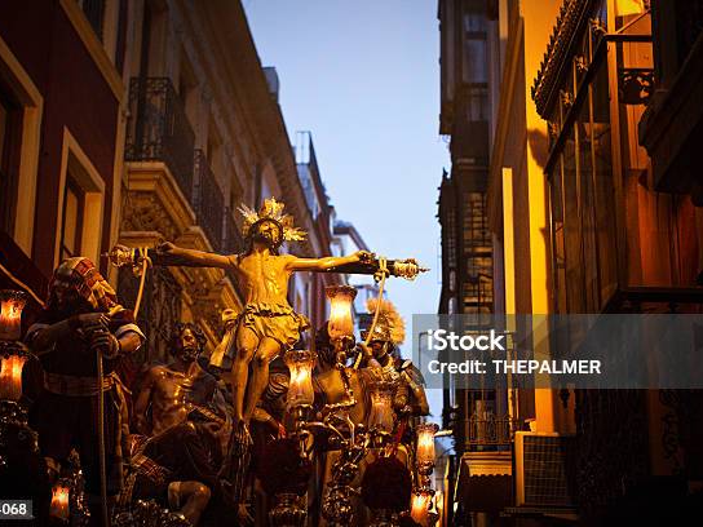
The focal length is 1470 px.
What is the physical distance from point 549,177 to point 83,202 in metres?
6.61

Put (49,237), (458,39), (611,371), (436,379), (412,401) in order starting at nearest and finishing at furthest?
(611,371), (412,401), (49,237), (436,379), (458,39)

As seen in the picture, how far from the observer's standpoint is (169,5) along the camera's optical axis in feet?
70.7

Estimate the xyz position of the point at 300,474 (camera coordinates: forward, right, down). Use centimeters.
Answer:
(1072, -37, 155)

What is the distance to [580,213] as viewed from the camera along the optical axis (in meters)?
11.9

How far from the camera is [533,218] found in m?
15.3

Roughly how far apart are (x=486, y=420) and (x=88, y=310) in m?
6.54

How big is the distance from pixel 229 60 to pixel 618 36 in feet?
51.4

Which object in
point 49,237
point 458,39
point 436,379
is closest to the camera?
point 49,237

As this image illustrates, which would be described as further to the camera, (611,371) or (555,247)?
(555,247)

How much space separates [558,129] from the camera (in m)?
13.0

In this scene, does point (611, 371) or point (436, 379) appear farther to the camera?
point (436, 379)

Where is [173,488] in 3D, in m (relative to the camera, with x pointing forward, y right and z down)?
(10.98, -1.33, 1.69)

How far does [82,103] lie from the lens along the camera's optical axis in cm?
1721

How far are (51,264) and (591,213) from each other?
6.78 m

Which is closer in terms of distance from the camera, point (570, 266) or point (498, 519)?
point (570, 266)

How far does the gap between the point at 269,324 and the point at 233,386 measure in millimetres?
592

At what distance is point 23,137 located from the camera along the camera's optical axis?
15.4 metres

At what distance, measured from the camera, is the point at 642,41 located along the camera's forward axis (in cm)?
1123

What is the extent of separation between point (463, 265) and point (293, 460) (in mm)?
15579

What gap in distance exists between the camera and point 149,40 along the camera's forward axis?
21136 mm

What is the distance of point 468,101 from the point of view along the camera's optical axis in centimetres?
2680

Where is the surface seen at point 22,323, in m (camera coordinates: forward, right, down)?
(13.00, -2.92, 0.53)
